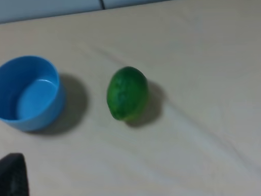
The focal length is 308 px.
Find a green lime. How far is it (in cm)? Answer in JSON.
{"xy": [127, 93], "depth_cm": 43.2}
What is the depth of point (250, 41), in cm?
51.9
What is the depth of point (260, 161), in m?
0.421
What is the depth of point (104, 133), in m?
0.471
